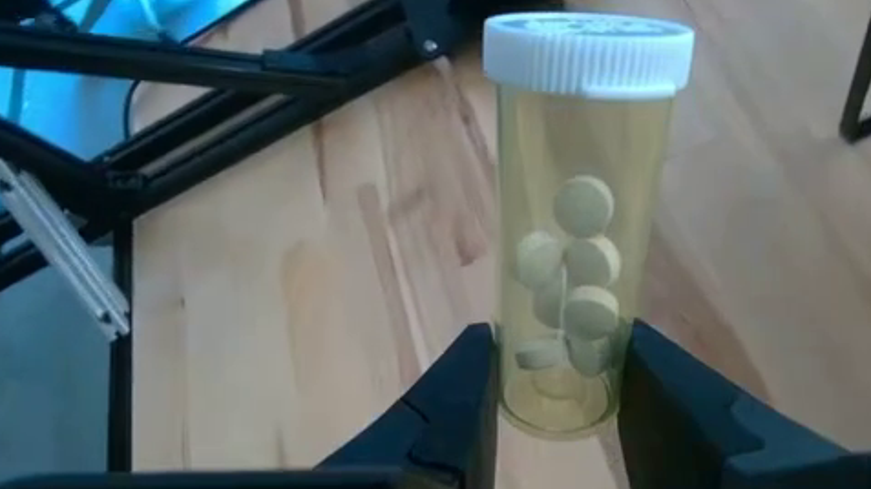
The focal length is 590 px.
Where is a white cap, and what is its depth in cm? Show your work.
Position in the image: (594, 55)
Edges: (485, 48), (691, 62)
Size in the image = √((691 − 485)² + (62 − 48)²) = 206 px
Actual size ≈ 2.7 cm
Distance from the camera = focal length × actual size / size in the image = 590 × 2.7 / 206 = 7.7 cm
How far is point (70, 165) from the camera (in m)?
0.455
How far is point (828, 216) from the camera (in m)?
0.315
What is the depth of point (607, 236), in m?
0.087
